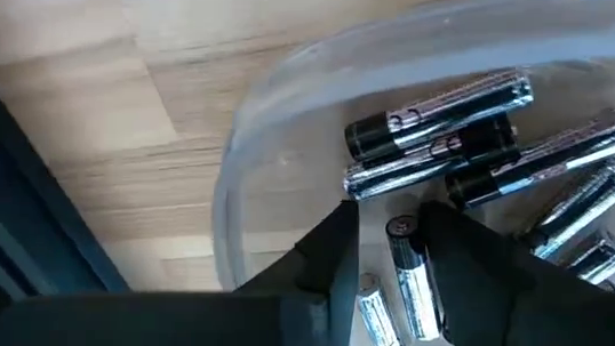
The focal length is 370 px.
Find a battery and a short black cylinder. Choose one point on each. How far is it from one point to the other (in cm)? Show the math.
Battery: at (495, 93), depth: about 8.2 cm
Short black cylinder: at (401, 226), depth: about 10.1 cm
Offset in the image plane: about 3.8 cm
Depth offset = 10.1 - 8.2 = 1.9 cm
Straight-line distance = sqrt(offset in the image plane^2 + depth offset^2) = sqrt(3.8^2 + 1.9^2) = 4.2 cm
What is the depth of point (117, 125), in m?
0.105
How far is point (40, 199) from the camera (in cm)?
11.6
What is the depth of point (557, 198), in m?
0.096
